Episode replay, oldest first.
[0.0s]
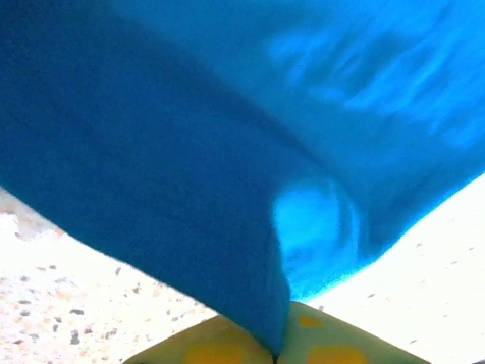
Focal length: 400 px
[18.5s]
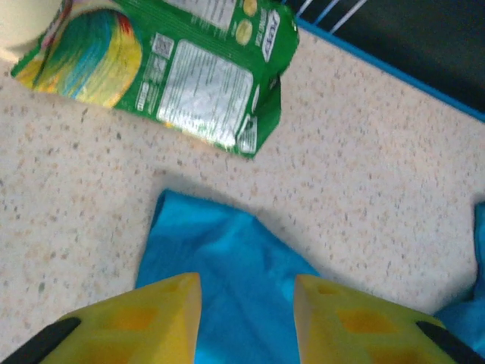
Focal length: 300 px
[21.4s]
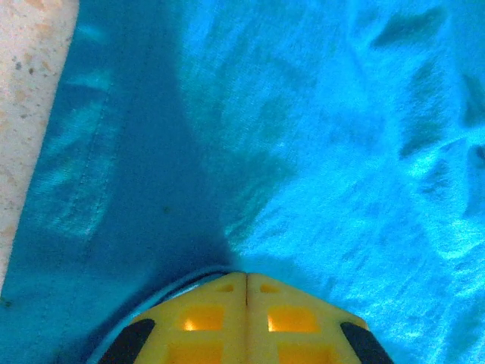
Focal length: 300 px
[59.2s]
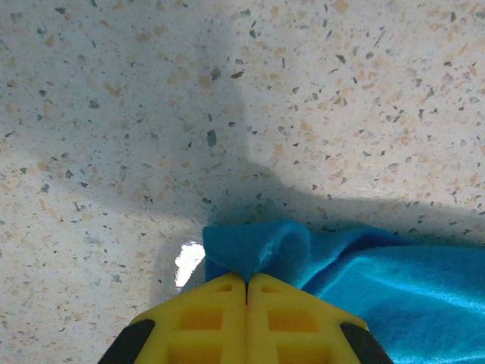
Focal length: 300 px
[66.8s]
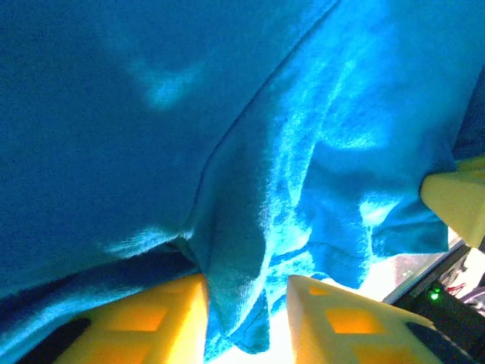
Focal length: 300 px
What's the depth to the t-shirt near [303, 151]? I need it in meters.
0.093 meters.
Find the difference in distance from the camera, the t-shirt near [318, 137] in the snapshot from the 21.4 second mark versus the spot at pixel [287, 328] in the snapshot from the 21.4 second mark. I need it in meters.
0.039 meters.
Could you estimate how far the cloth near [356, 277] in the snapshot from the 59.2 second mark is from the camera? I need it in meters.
0.103 meters.
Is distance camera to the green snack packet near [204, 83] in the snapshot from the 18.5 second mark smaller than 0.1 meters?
No.
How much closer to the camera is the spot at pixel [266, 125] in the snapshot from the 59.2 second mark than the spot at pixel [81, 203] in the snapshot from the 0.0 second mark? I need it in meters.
0.027 meters.
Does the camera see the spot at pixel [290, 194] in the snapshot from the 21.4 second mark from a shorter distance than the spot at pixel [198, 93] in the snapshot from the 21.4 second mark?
No.
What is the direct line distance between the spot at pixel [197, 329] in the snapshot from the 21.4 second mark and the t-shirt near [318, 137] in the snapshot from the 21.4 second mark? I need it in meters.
0.077 meters.
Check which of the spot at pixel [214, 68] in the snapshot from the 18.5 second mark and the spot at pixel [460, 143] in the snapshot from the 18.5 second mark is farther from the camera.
The spot at pixel [460, 143] in the snapshot from the 18.5 second mark.
